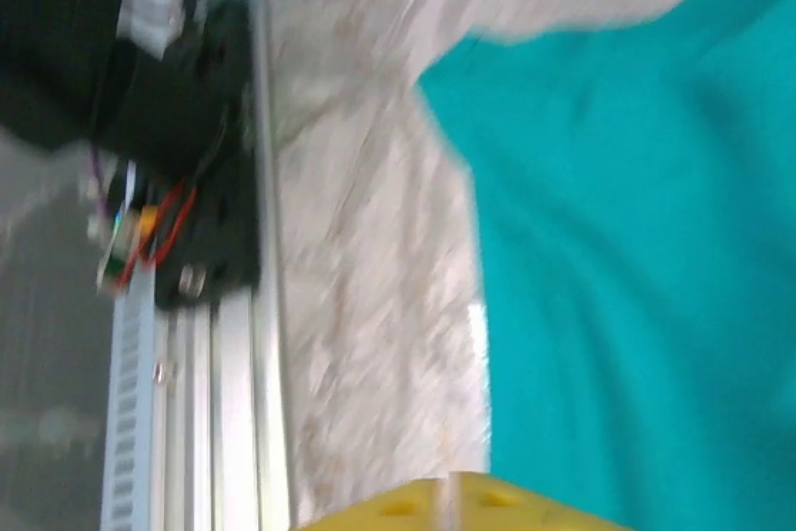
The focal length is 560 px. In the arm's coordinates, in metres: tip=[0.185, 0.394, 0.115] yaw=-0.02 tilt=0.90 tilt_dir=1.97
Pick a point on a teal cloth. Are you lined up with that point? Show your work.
Teal cloth: pixel (686, 170)
Where the gripper would land, going straight down: (586, 497)
Offset right in the image ≈ 0.045 m
Offset up in the image ≈ 0.099 m
Image right, in the arm's axes = (cos(yaw), sin(yaw)) = (cos(-0.02), sin(-0.02)) = (1.000, -0.020)
Image up, in the arm's axes = (-sin(yaw), cos(yaw)) = (0.020, 1.000)
Move = offset right × image right + offset up × image up = 0.045 × (1.000, -0.020) + 0.099 × (0.020, 1.000) = (0.047, 0.098) m
Goal = tip + move = (0.185, 0.394) + (0.047, 0.098) = (0.232, 0.492) m
Length of the move = √(0.047² + 0.098²) = 0.109 m
Lined up (within 0.02 m)? 0.109 ≥ 0.02, so no
